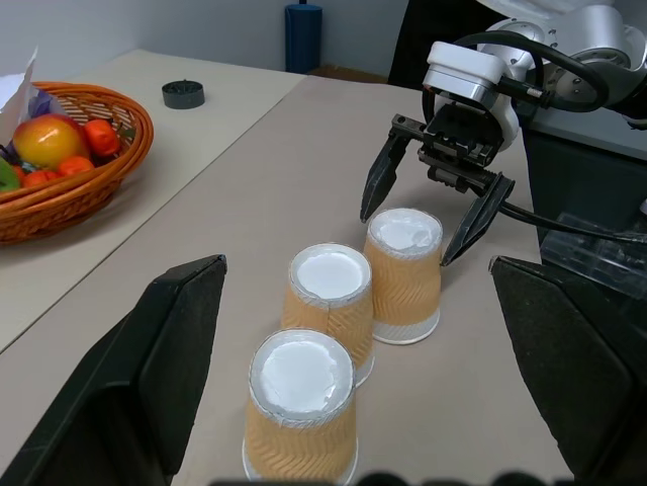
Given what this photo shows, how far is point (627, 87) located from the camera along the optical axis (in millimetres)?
299

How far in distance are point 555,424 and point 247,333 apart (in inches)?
9.58

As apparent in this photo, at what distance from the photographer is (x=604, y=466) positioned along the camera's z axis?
64mm

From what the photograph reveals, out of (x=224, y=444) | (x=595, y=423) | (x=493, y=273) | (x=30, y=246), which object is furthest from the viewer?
(x=30, y=246)

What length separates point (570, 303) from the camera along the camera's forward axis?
0.239ft

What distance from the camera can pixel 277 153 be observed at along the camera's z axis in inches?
19.98

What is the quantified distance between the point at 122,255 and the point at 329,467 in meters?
0.26

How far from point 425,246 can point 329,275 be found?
69mm

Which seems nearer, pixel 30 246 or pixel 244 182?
pixel 30 246

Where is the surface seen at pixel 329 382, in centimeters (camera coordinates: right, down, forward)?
(0.2, 6.4, 18.6)

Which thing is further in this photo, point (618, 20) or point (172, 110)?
point (172, 110)

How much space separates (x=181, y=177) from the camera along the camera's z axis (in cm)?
45.4

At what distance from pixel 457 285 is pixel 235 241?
202 millimetres

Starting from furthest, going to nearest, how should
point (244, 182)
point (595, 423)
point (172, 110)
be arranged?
point (172, 110), point (244, 182), point (595, 423)

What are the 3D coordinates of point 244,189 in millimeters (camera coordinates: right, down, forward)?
(-88, -61, 439)

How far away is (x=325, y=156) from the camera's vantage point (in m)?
0.50

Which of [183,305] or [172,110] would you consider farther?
[172,110]

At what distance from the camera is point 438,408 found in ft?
0.83

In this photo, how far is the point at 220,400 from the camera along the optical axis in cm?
25.4

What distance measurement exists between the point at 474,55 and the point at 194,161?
0.35 m

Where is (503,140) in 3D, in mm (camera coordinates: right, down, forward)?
(129, -75, 285)

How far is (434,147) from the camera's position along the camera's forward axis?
0.977 ft

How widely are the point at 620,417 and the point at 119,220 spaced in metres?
0.42
